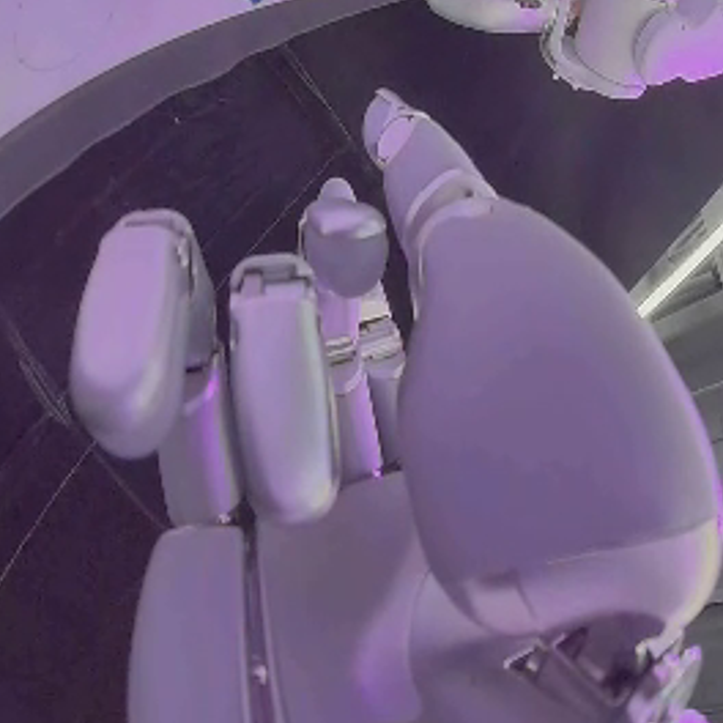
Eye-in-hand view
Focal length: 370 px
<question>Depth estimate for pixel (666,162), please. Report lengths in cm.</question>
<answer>84.3</answer>
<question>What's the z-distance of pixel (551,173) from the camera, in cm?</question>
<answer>94.7</answer>
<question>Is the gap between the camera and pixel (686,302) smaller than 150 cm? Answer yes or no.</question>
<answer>no</answer>
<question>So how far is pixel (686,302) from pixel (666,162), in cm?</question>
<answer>225.2</answer>
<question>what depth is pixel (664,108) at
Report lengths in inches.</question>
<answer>29.7</answer>
